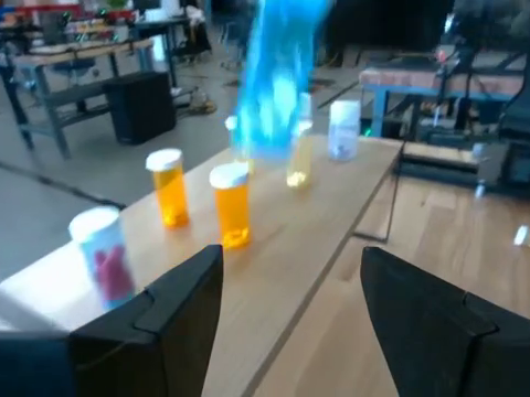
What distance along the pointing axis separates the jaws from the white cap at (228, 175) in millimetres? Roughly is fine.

Approx. 145 mm.

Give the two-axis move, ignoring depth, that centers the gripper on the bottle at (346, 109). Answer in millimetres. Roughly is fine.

81 mm right, then 14 mm up.

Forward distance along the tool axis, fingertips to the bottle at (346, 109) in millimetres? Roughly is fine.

Approx. 326 mm.

